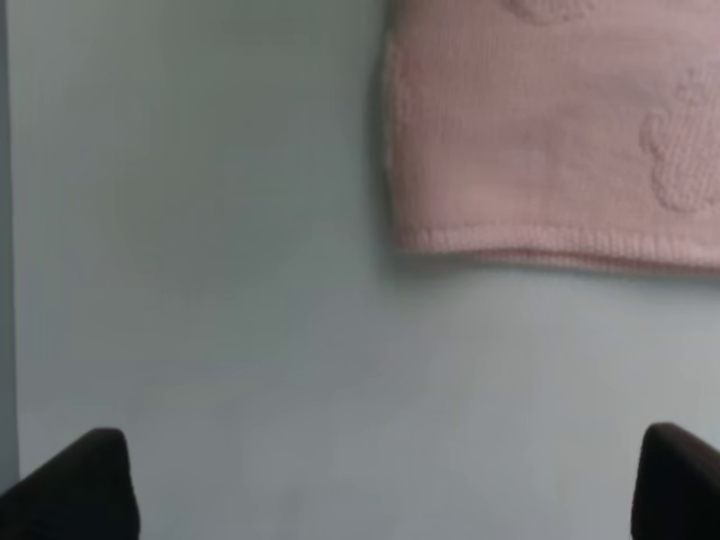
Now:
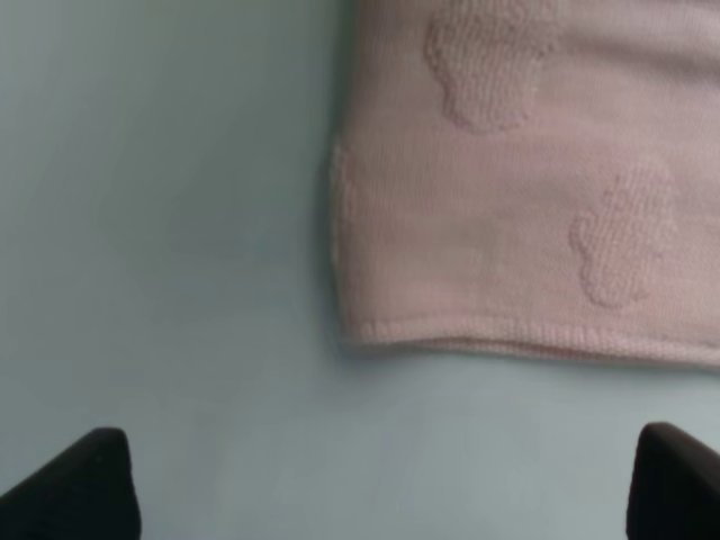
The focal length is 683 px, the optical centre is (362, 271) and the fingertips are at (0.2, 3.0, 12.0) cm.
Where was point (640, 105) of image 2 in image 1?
out of view
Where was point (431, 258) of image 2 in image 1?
[490, 161]
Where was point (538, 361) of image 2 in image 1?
[604, 273]
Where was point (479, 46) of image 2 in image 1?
out of view
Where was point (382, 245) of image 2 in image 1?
[438, 147]
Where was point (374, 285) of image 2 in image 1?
[429, 190]
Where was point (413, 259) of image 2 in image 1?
[471, 162]
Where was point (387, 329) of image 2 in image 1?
[444, 237]
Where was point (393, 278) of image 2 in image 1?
[450, 183]
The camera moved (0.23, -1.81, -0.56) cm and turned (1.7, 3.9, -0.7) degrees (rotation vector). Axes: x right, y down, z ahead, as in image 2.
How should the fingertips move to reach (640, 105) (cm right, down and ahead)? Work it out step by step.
Same point in image 1: out of view, so can't triangulate
Estimated depth ≈ 17.5 cm
Right of the camera = (x − centre x) × depth / focal length = (640 − 362) × 17.5 / 683 = 7.1 cm
Down from the camera = (y − centre y) × depth / focal length = (105 − 271) × 17.5 / 683 = -4.3 cm
Offset = (right, down, depth) − fingertips = (7.1, -4.3, 17.5) − (0.2, 3.0, 12.0) = (6.9, -7.3, 5.5) cm
Between the fingers? no
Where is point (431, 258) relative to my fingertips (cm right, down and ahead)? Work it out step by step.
Same point in image 1: (490, 161)
Lens distortion: small
Corrected for the turn = (490, 161) rotated by (-1.7, -3.9, 0.7) degrees = (443, 184)
Shift in y = 184 − 258 = -74 px
Pixels from centre = 184 − 271 = -87 px
Depth = (focal length × move down − pixels from centre × move ahead) / shift = (683 × (-1.81) − (-87) × (-0.56)) / (-74) = (-1236.23 − 48.72) / (-74) = -1284.95 / (-74) = 17.4 cm
Right of the camera = (x − centre x) × depth / focal length = (431 − 362) × 17.4 / 683 = 1.8 cm
Down from the camera = (y − centre y) × depth / focal length = (258 − 271) × 17.4 / 683 = -0.3 cm
Offset = (right, down, depth) − fingertips = (1.8, -0.3, 17.4) − (0.2, 3.0, 12.0) = (1.6, -3.3, 5.4) cm
Between the fingers? no
